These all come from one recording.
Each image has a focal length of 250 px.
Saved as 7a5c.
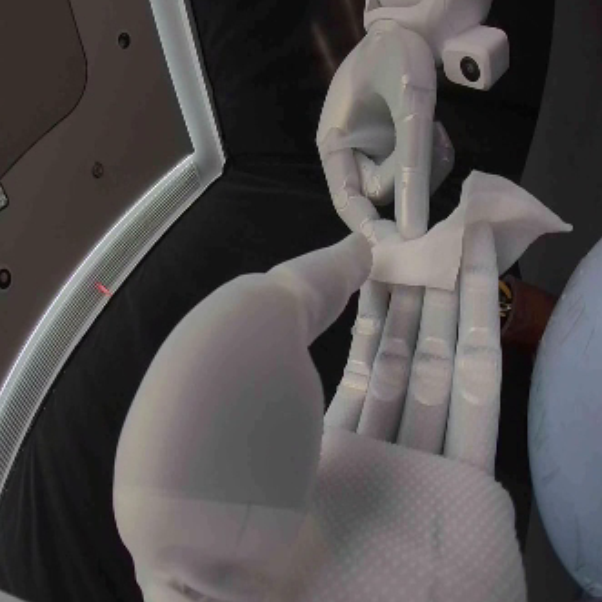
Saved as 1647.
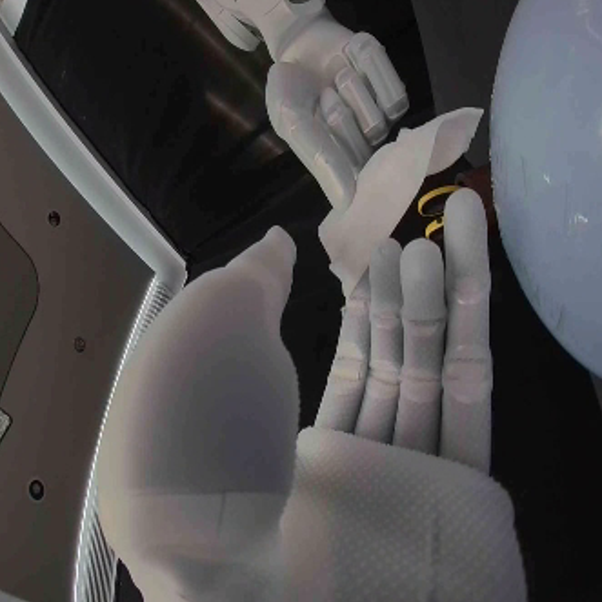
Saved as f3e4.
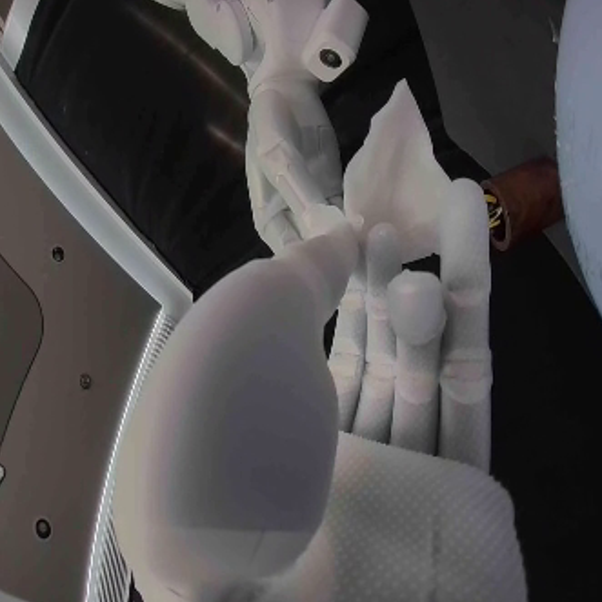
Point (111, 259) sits 1.17 meters from the camera.
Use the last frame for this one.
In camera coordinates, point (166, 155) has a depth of 1.07 meters.
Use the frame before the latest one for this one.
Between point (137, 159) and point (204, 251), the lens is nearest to point (137, 159).
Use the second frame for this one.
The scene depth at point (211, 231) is 1.51 meters.
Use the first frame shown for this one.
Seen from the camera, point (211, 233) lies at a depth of 1.22 meters.
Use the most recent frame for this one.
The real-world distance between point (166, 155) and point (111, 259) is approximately 0.58 meters.
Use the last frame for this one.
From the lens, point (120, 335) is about 1.14 meters away.
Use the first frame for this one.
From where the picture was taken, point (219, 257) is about 1.11 meters away.
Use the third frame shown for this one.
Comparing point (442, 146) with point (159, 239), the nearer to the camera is point (442, 146).
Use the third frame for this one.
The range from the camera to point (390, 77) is 0.85 meters.
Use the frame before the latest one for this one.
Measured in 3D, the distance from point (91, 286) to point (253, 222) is 0.95 meters.
